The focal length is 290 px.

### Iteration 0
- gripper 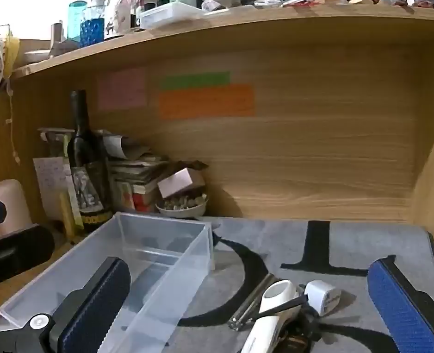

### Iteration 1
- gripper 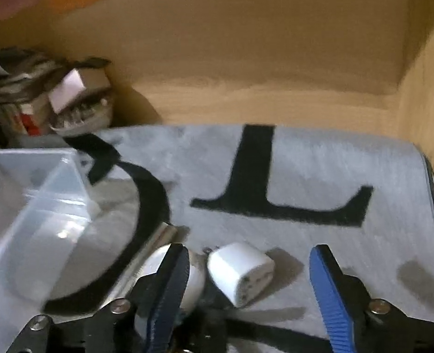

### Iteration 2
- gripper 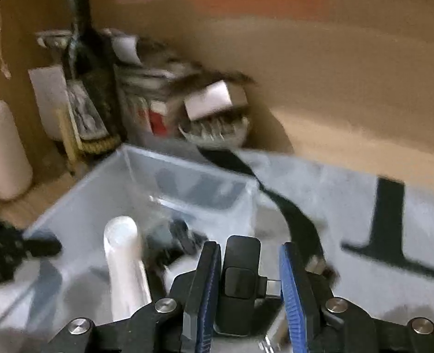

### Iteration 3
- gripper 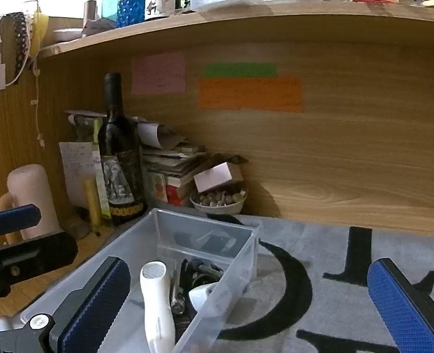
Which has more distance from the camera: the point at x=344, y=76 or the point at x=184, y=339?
I'd go with the point at x=344, y=76.
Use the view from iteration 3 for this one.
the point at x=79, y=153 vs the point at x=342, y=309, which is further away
Looks like the point at x=79, y=153.
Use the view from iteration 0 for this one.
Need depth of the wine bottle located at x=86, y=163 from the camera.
It's about 0.479 m away.
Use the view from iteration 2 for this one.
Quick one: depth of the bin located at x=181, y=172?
About 0.292 m from the camera.
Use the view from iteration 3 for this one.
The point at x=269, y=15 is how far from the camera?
About 0.267 m.
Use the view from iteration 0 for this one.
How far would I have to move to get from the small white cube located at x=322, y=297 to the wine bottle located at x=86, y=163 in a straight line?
approx 0.435 m
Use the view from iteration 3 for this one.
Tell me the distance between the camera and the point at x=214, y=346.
Depth: 0.272 m.
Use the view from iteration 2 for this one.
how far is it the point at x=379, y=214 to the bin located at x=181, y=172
About 0.241 m, straight-line.
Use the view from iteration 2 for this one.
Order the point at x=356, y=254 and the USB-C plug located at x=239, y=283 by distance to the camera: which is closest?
The USB-C plug located at x=239, y=283 is in front.
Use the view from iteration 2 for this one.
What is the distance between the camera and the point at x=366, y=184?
Maybe 0.349 m.
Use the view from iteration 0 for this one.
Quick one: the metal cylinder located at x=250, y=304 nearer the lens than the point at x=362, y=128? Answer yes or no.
Yes
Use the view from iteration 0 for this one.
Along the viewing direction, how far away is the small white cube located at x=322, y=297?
I'd say 0.283 m.
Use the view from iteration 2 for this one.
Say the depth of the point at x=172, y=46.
Approximately 0.461 m.
